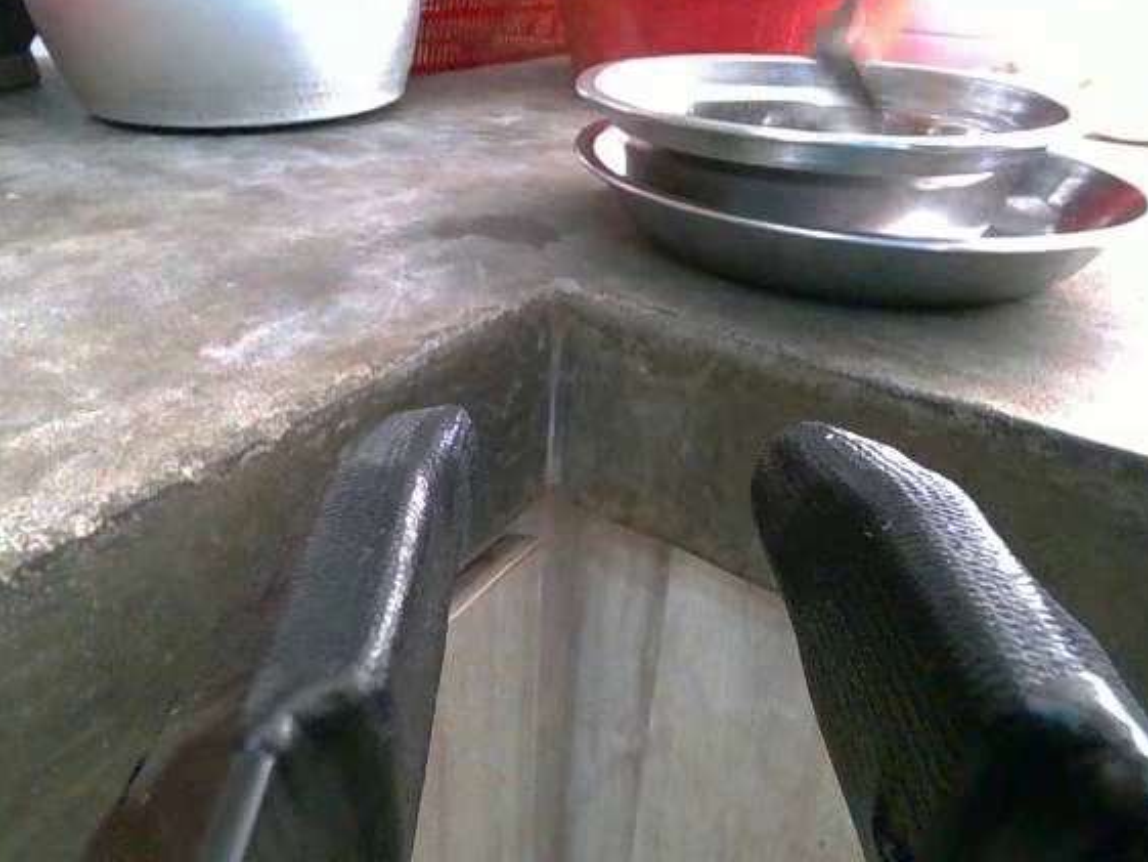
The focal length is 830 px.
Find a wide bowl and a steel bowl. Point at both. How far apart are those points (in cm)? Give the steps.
Wide bowl: at (1067, 211), depth ≈ 27.7 cm
Steel bowl: at (784, 93), depth ≈ 32.8 cm
Gap across the image ≈ 9.9 cm
Depth gap = 32.8 - 27.7 = 5.1 cm
Total distance = sqrt(gap across the image^2 + depth gap^2) = sqrt(9.9^2 + 5.1^2) = 11.1 cm
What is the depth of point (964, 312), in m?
0.24
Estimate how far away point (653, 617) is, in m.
0.29
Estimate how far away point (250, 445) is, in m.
0.17
